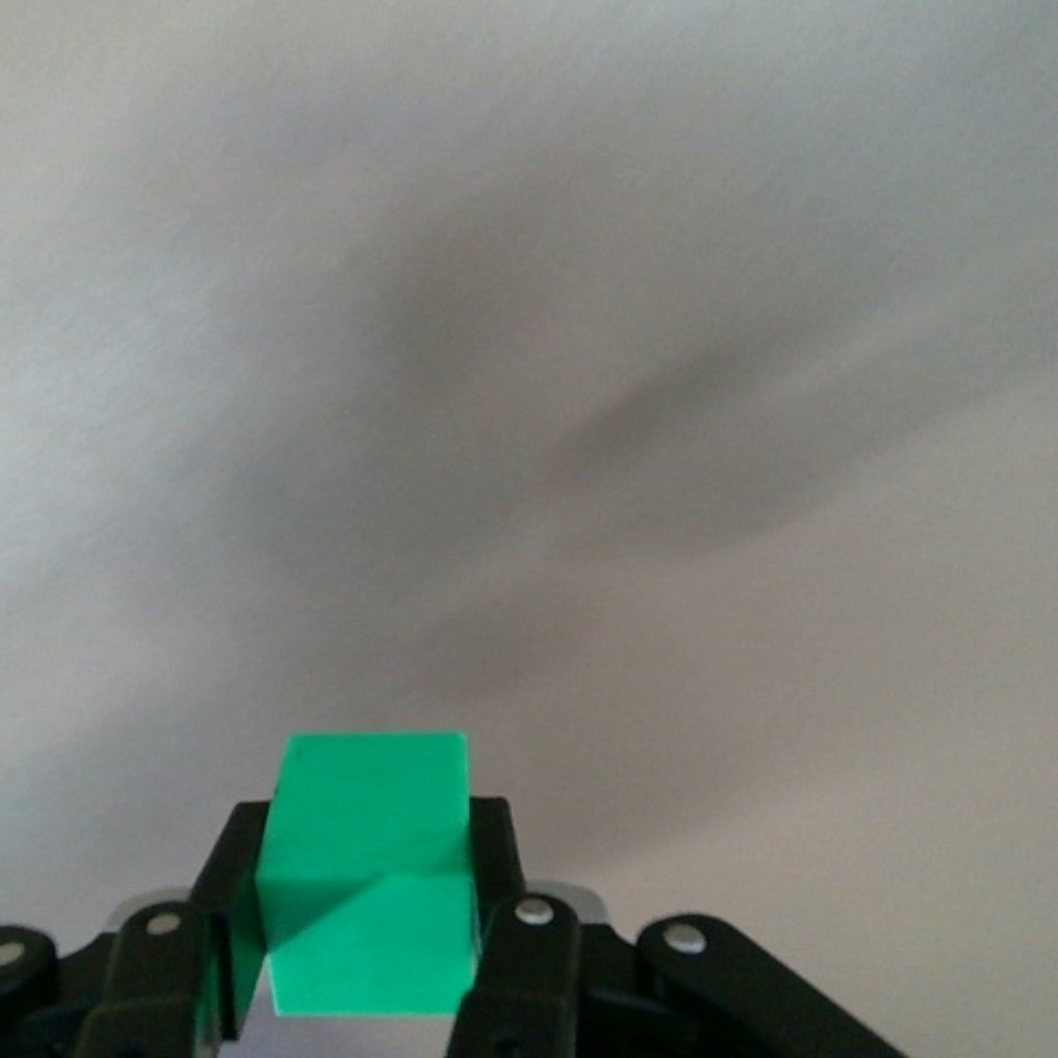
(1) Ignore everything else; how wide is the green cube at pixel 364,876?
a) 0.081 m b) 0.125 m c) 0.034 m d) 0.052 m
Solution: c) 0.034 m
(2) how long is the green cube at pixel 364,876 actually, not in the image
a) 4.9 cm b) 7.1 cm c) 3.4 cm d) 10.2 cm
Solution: a) 4.9 cm
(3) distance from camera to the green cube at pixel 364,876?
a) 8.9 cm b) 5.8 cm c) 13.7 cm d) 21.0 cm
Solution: c) 13.7 cm
